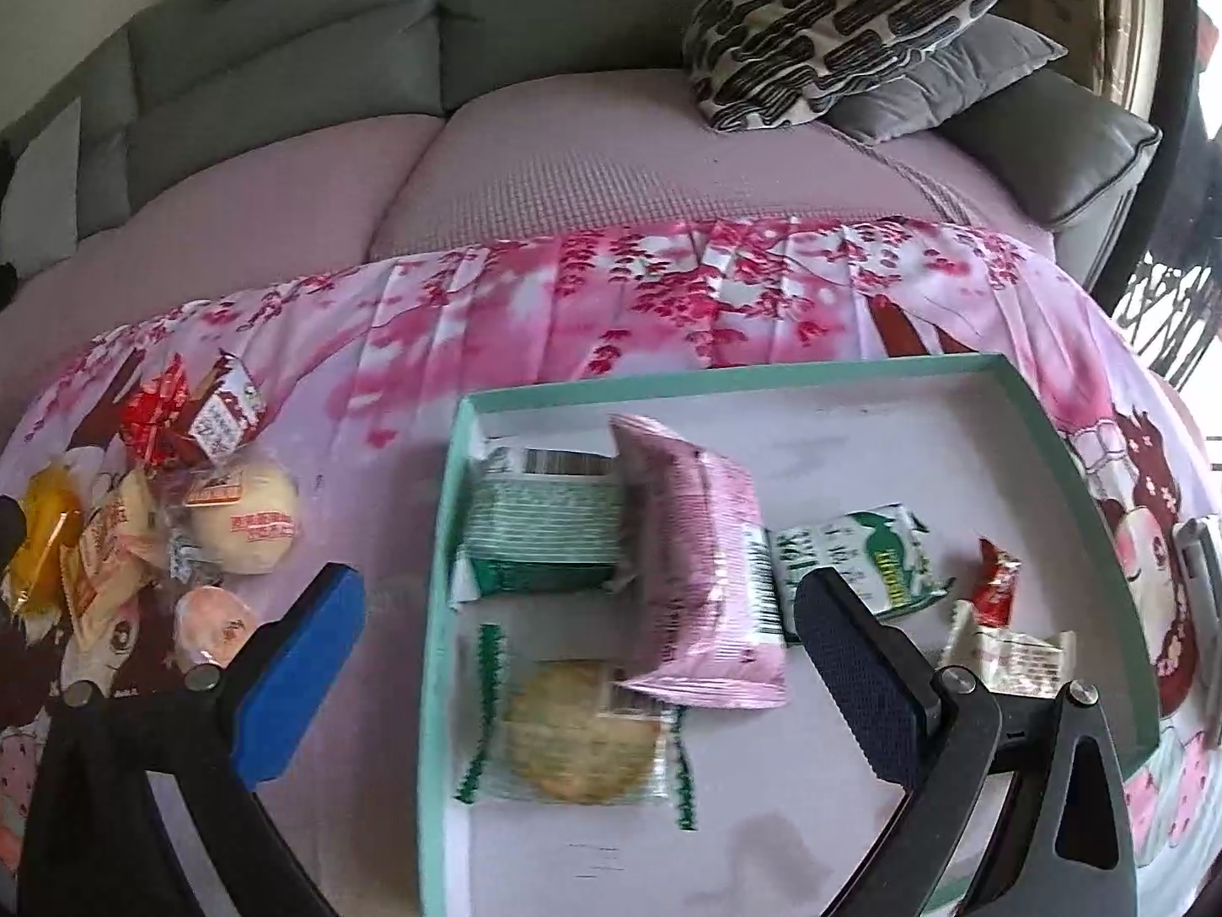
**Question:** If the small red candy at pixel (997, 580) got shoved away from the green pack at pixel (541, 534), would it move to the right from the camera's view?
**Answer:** yes

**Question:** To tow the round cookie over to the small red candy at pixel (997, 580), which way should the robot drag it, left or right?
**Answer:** right

